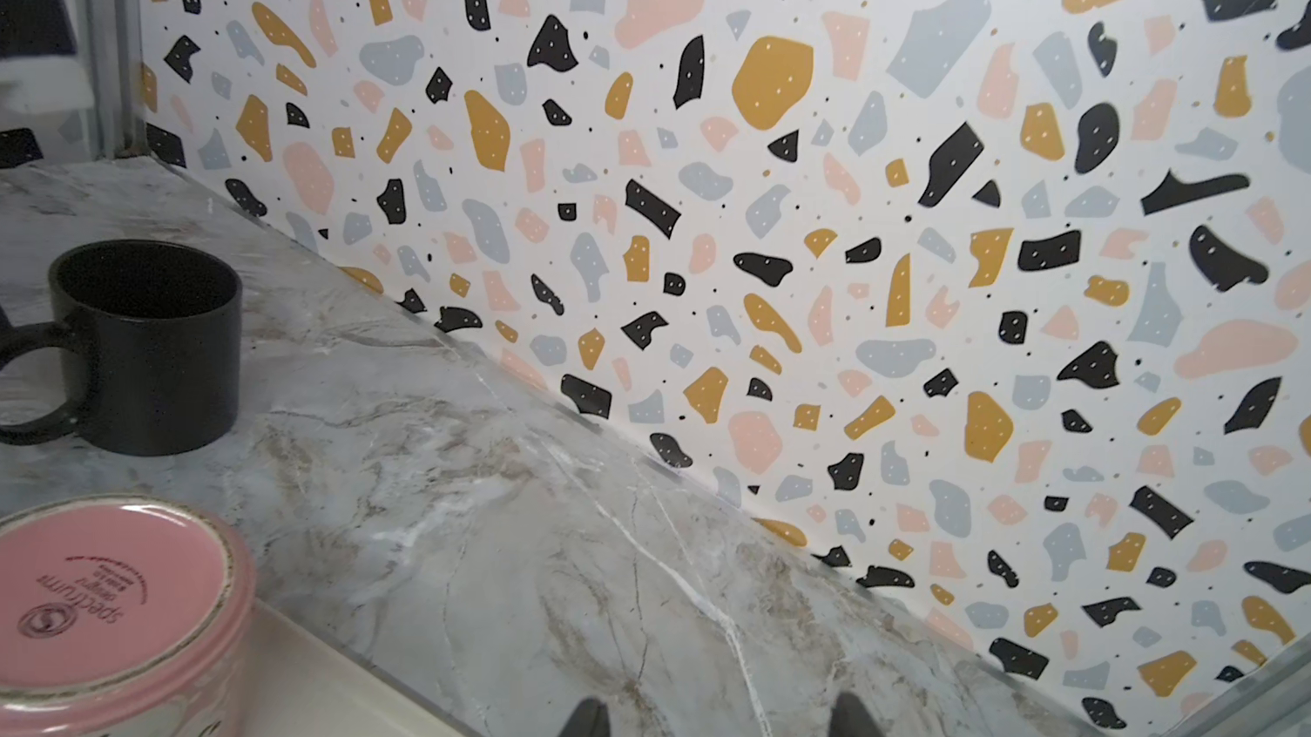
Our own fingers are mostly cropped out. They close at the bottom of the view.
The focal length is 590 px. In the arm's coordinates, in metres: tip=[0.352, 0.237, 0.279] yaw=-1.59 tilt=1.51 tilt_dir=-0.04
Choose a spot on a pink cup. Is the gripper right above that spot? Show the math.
Pink cup: at (73, 622)
Where the gripper would land: below the image
Gap right in the image ~ -0.163 m
Gap up in the image ~ 0.074 m
Image right, in the arm's axes = (cos(yaw), sin(yaw)) = (cos(-1.59), sin(-1.59)) = (-0.019, -1.000)
Image up, in the arm's axes = (-sin(yaw), cos(yaw)) = (1.000, -0.019)
Move = gap right * image right + gap up * image up = -0.163 * (-0.019, -1.000) + 0.074 * (1.000, -0.019) = (0.077, 0.162) m
New position = tip + move = (0.352, 0.237) + (0.077, 0.162) = (0.429, 0.399) m
Length of the move = sqrt(0.077**2 + 0.162**2) = 0.179 m
Lined up (within 0.02 m)? 0.179 >= 0.02, so no
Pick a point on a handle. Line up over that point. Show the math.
Handle: at (44, 335)
Where the gripper would land: below the image
Gap right in the image ~ -0.301 m
Gap up in the image ~ 0.221 m
Image right, in the arm's axes = (cos(yaw), sin(yaw)) = (cos(-1.59), sin(-1.59)) = (-0.019, -1.000)
Image up, in the arm's axes = (-sin(yaw), cos(yaw)) = (1.000, -0.019)
Move = gap right * image right + gap up * image up = -0.301 * (-0.019, -1.000) + 0.221 * (1.000, -0.019) = (0.227, 0.297) m
New position = tip + move = (0.352, 0.237) + (0.227, 0.297) = (0.579, 0.534) m
Length of the move = sqrt(0.227**2 + 0.297**2) = 0.374 m
Lined up to begin with (within 0.02 m)? 0.374 >= 0.02, so no
